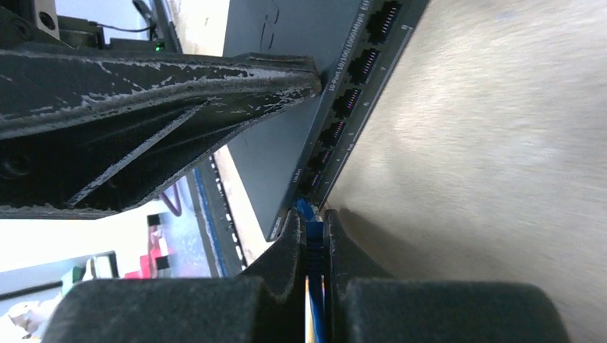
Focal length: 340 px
closest between pixel (x=89, y=33) and pixel (x=146, y=200): pixel (x=146, y=200)
closest between pixel (x=215, y=253) and pixel (x=5, y=36): pixel (x=5, y=36)
closest between pixel (x=501, y=243) and pixel (x=300, y=188): pixel (x=501, y=243)
pixel (x=100, y=125) distance from lens: 89 millimetres
real distance pixel (x=300, y=188) to pixel (x=100, y=125): 80 millimetres
direct distance pixel (x=501, y=243)–pixel (x=5, y=36): 146 millimetres
